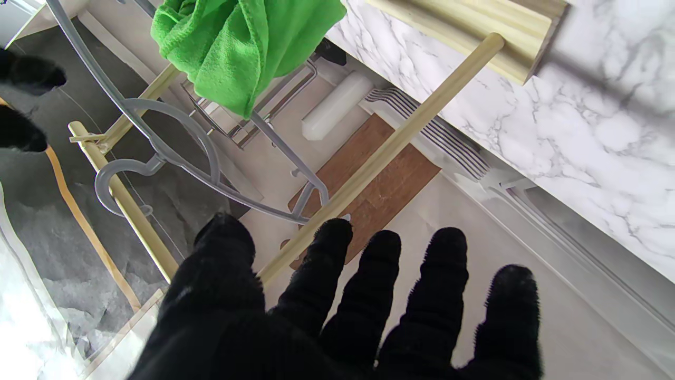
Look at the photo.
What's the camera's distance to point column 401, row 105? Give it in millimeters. 520 millimeters
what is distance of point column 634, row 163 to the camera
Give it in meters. 0.249 meters
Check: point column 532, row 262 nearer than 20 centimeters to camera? Nope
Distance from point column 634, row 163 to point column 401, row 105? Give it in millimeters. 336 millimeters
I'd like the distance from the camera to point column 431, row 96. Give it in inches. 9.5 inches
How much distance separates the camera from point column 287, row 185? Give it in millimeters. 555 millimeters
